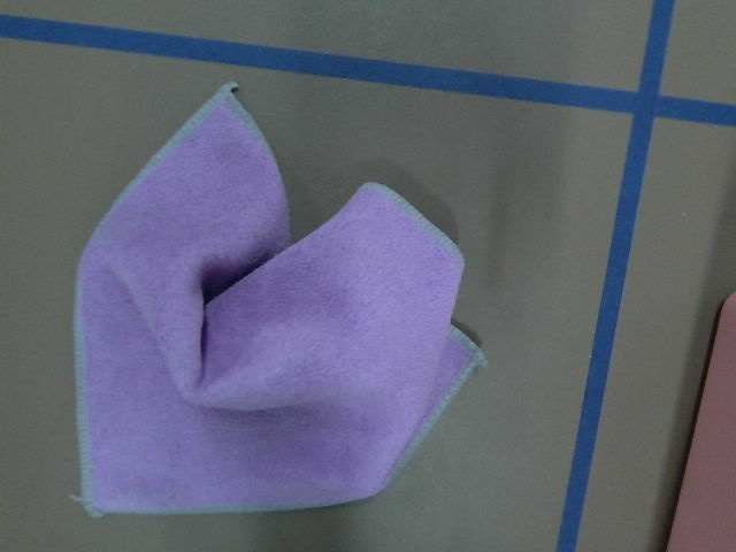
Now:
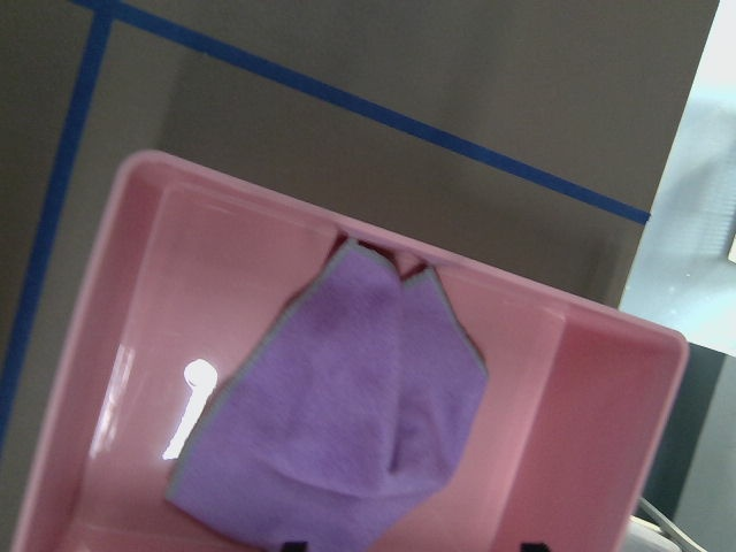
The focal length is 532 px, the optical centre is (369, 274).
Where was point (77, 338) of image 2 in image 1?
out of view
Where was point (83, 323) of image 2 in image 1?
out of view
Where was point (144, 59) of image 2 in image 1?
[691, 151]
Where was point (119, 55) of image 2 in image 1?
[663, 154]
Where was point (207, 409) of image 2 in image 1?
out of view
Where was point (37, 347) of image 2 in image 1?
[600, 498]
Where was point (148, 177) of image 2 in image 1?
out of view
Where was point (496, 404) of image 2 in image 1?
out of view
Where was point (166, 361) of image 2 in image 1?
out of view
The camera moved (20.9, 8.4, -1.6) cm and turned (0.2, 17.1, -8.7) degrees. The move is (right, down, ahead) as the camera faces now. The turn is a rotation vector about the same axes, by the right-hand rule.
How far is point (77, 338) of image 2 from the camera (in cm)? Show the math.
In image 1: out of view, so can't triangulate
Estimated depth ~ 22.2 cm
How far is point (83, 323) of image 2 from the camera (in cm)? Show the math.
In image 1: out of view, so can't triangulate
Estimated depth ~ 22.3 cm
